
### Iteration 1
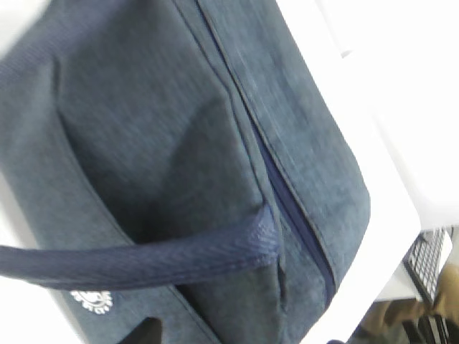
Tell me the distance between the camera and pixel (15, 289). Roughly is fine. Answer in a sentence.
I'd estimate 27 cm.

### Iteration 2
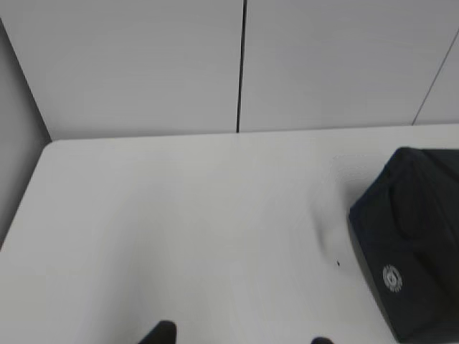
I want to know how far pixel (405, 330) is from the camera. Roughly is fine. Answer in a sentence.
It's 46 cm away.
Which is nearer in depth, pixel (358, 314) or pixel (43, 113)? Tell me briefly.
Should be pixel (358, 314).
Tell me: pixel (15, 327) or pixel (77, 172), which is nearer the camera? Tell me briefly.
Should be pixel (15, 327).

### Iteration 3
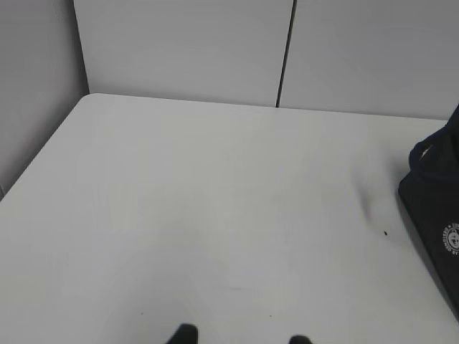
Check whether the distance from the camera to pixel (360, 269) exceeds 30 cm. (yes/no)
Yes
